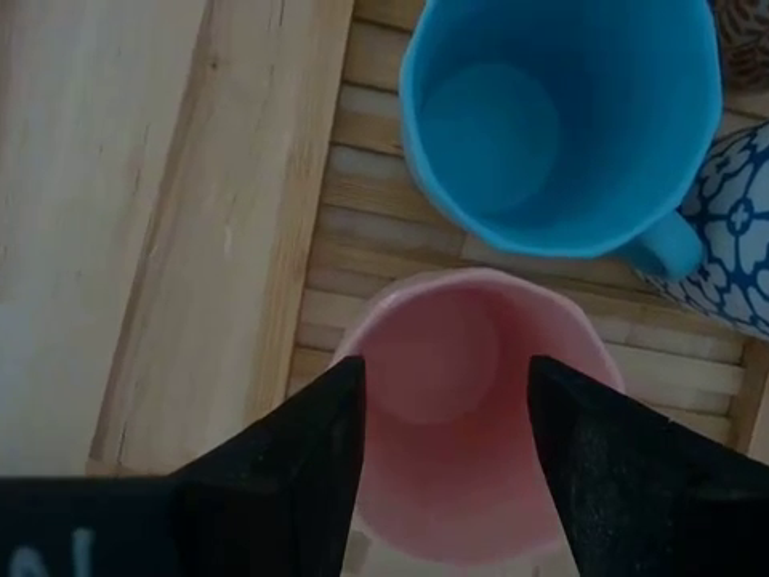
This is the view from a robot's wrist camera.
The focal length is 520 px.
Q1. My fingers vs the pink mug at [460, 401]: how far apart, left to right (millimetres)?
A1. Right by 12 millimetres.

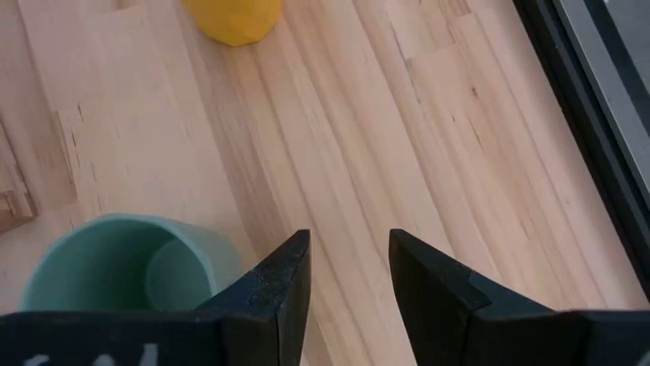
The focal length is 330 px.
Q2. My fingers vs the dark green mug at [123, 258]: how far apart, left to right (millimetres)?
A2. Left by 132 millimetres.

